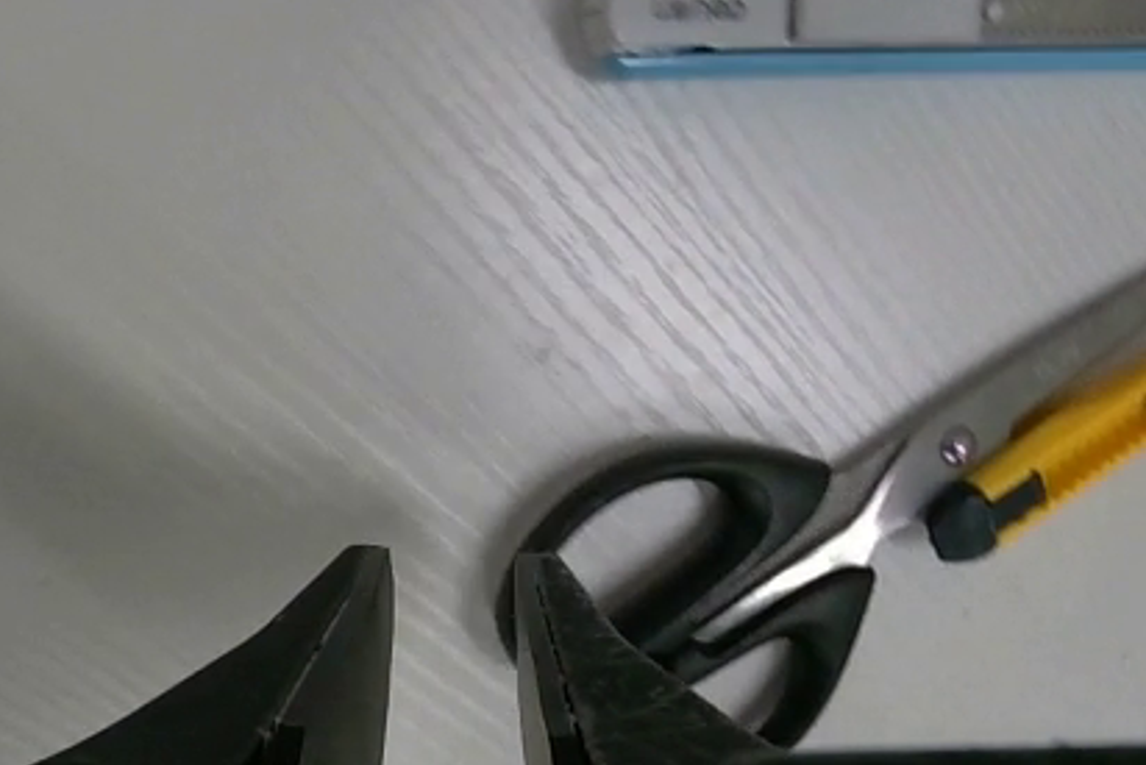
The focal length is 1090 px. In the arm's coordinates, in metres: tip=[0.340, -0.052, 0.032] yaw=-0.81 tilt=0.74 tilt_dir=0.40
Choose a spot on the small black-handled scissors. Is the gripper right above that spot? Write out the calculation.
Small black-handled scissors: pixel (763, 563)
Where the gripper would land: (412, 530)
Gap right in the image ≈ 0.058 m
Gap up in the image ≈ -0.010 m
Image right, in the arm's axes = (cos(yaw), sin(yaw)) = (cos(-0.81), sin(-0.81)) = (0.689, -0.724)
Image up, in the arm's axes = (-sin(yaw), cos(yaw)) = (0.724, 0.689)
Move = gap right × image right + gap up × image up = 0.058 × (0.689, -0.724) + (-0.010) × (0.724, 0.689) = (0.033, -0.049) m
Goal = tip + move = (0.340, -0.052) + (0.033, -0.049) = (0.373, -0.101) m
Distance to move = √(0.033² + (-0.049)²) = 0.059 m
Lined up (within 0.02 m)? 0.059 ≥ 0.02, so no
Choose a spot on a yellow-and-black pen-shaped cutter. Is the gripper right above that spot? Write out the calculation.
Yellow-and-black pen-shaped cutter: pixel (1139, 413)
Where the gripper would land: (412, 530)
Gap right in the image ≈ 0.138 m
Gap up in the image ≈ 0.010 m
Image right, in the arm's axes = (cos(yaw), sin(yaw)) = (cos(-0.81), sin(-0.81)) = (0.689, -0.724)
Image up, in the arm's axes = (-sin(yaw), cos(yaw)) = (0.724, 0.689)
Move = gap right × image right + gap up × image up = 0.138 × (0.689, -0.724) + 0.010 × (0.724, 0.689) = (0.102, -0.093) m
Goal = tip + move = (0.340, -0.052) + (0.102, -0.093) = (0.442, -0.145) m
Distance to move = √(0.102² + (-0.093)²) = 0.138 m
Lined up (within 0.02 m)? 0.138 ≥ 0.02, so no
